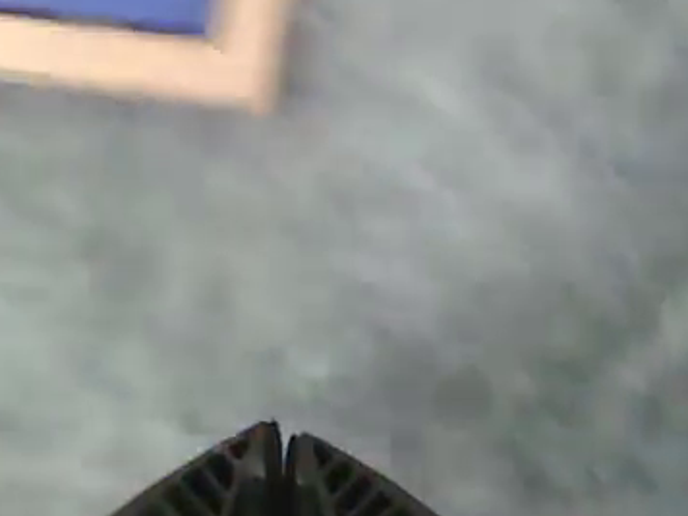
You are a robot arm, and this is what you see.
How far away does pixel column 455, row 41 sit from the point where this was shot? Give it in cm. Leave out the unit. 16.9
Estimate the distance from the camera to pixel column 611, row 339. Give it in cm. Leave out the unit. 17.0
What is the true 3D distance from pixel column 285, row 109 to pixel column 455, row 41? Give it in cm. Leave out the unit. 3.5
Between pixel column 370, row 111 and pixel column 611, row 339, how far is it? Give it in cm. Leave out the unit. 6.4
Estimate how far from the lens pixel column 49, row 397 is. Give it in cm. Leave out the unit. 16.1
depth of pixel column 285, row 109
Give it in cm. Leave out the unit. 16.6
Need depth of pixel column 370, row 111 from the camera. Give it in cm. Leave out the unit. 16.7
